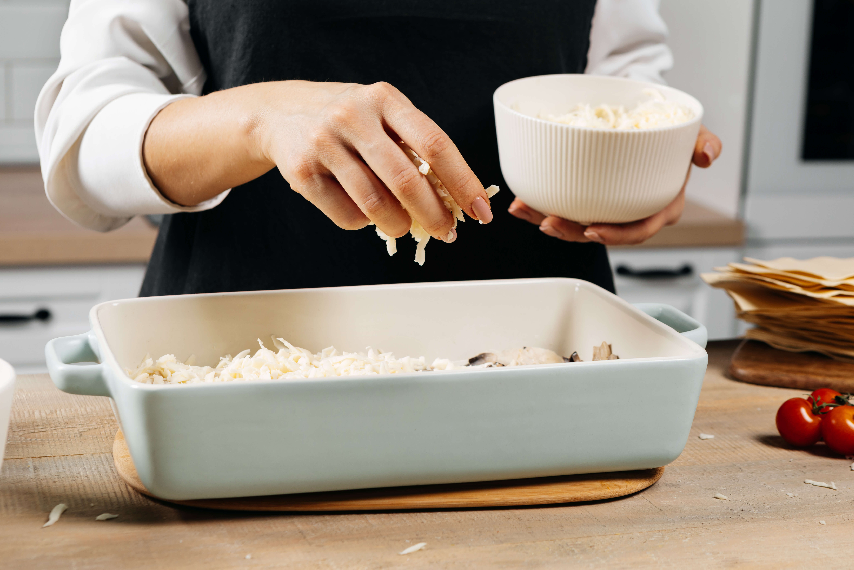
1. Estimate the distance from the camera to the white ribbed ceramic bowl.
761 mm
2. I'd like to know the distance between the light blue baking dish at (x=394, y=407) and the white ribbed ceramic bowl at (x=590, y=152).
224 mm
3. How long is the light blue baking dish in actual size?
341 mm
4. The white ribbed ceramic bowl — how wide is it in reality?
123 mm
